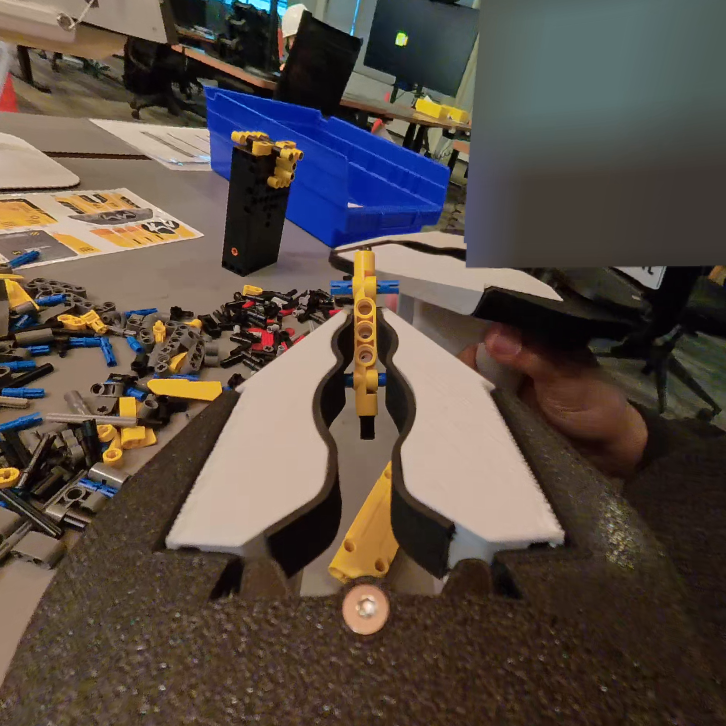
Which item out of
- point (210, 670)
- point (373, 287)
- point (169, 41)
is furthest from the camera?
point (169, 41)

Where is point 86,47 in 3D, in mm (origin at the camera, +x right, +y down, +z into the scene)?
(-250, -288, 364)

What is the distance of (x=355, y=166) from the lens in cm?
63.9

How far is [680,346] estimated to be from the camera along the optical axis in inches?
103.20

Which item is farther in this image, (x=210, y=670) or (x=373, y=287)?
(x=373, y=287)

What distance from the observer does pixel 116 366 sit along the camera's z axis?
0.241 metres

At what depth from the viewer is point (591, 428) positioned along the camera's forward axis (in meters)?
0.218

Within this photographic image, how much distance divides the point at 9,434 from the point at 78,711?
0.192m

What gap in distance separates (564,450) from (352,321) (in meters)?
0.070

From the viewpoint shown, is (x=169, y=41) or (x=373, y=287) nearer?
(x=373, y=287)

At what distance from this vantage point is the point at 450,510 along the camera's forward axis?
2.71 inches

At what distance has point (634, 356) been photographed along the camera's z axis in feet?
7.223

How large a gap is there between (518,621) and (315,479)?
0.038 meters

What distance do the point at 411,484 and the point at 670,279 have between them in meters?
0.197

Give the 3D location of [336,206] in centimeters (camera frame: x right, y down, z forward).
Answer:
(-2.8, -17.4, 44.2)

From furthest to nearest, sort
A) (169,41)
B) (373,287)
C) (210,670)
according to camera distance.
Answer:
1. (169,41)
2. (373,287)
3. (210,670)

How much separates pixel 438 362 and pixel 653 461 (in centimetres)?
21.8

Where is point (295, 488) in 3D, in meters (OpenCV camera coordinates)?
(-0.012, 0.022, 0.073)

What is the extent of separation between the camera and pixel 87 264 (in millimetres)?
316

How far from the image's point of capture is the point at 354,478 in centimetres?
22.5

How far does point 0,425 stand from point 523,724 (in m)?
0.234

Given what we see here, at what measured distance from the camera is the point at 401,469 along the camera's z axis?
7.6cm
